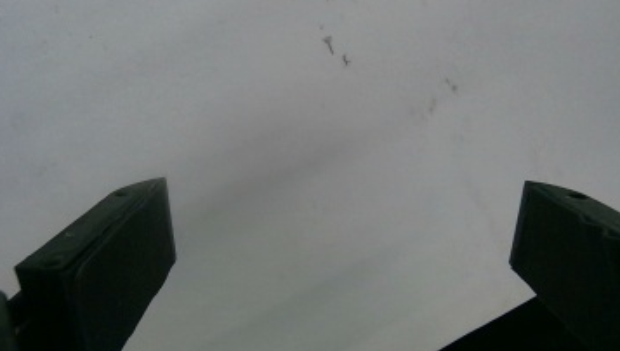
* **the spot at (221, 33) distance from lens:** 15.4 cm
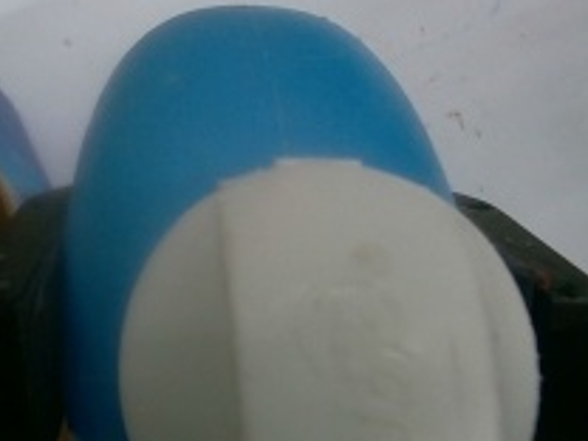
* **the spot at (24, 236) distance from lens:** 8.1 cm
